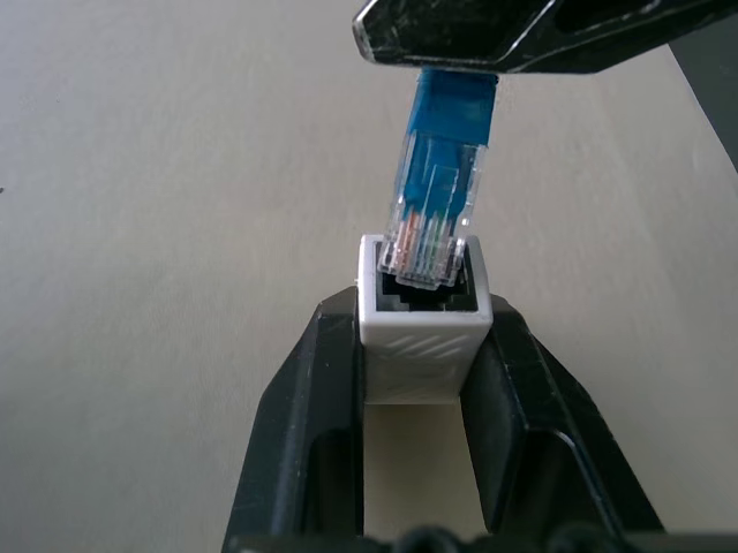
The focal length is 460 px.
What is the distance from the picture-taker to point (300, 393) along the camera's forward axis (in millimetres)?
64

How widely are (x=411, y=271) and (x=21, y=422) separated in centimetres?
8.2

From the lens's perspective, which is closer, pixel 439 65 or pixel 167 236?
pixel 439 65

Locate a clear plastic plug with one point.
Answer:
(429, 230)

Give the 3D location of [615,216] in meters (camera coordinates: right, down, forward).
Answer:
(0.083, -0.021, 0.153)

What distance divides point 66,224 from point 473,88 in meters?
0.102

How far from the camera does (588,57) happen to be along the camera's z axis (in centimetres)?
6.2

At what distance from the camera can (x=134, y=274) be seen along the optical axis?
0.353ft

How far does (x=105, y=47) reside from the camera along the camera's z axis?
5.73 inches

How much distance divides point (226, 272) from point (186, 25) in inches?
4.08

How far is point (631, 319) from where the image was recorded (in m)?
0.131

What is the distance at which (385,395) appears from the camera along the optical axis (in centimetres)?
8.5

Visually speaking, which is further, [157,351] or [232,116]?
[232,116]

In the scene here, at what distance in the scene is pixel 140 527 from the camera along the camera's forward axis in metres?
0.082

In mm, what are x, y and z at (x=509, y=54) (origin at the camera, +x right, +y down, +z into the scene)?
(19, -31, 62)

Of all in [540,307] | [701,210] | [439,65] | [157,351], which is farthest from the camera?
[701,210]

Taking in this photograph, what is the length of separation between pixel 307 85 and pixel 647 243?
0.411 feet

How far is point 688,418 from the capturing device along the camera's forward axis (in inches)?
4.57

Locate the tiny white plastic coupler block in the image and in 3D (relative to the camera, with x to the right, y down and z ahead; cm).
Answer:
(423,330), at (0.9, 0.8, 7.1)
